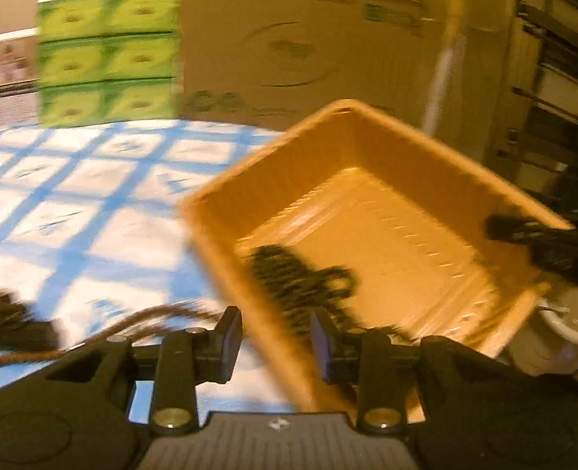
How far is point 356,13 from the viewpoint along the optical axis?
47.7cm

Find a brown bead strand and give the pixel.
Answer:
(130, 319)

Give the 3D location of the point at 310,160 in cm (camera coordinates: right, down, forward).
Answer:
(2.2, -7.5, 35.4)

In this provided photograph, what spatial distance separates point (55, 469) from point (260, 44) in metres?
0.592

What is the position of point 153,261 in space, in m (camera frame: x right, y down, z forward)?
(-0.125, 0.025, 0.314)

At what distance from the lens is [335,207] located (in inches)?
13.87

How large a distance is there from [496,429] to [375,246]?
265 millimetres

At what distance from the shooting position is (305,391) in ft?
0.630

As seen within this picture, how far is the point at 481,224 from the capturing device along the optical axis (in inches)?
10.27

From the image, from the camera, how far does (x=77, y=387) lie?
62mm

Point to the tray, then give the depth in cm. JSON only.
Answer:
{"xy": [384, 211], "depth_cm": 33.1}

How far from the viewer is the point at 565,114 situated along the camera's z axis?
82.6cm

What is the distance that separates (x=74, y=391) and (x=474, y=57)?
3.419 feet

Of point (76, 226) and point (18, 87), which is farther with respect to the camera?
point (18, 87)

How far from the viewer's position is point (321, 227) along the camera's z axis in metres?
0.342

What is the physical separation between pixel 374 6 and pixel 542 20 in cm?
67.5

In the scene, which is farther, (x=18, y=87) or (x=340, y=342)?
(x=18, y=87)

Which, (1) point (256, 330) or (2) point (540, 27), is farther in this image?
(2) point (540, 27)

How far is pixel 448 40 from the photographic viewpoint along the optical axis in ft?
2.523
